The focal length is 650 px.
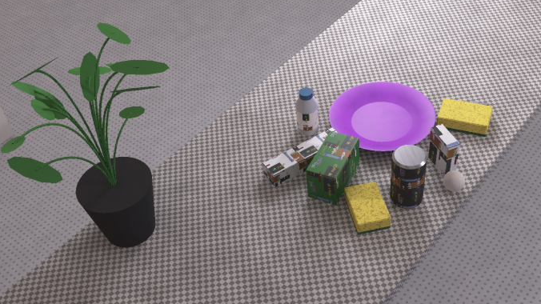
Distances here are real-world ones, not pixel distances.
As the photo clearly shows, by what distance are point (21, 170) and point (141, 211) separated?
0.791 ft

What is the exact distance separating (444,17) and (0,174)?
65.96 inches

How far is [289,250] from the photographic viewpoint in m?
1.262

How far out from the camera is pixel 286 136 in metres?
1.496

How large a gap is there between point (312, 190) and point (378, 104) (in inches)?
12.86

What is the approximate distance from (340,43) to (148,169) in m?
0.706

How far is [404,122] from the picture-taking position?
1.487 meters

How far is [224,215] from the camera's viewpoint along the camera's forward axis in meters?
1.342

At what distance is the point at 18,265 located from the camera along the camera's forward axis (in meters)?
2.112

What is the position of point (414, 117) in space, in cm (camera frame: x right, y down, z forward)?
(32.9, -7.9, 149.4)

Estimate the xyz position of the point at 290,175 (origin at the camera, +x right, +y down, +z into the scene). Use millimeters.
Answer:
(42, 50, 1390)

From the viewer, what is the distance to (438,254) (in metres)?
1.993

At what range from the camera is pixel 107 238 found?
4.278ft

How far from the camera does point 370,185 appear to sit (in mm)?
1323

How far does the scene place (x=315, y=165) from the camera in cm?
130.9

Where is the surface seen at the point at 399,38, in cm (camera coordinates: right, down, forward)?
(34.0, -30.0, 173.0)

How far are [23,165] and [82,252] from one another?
281mm
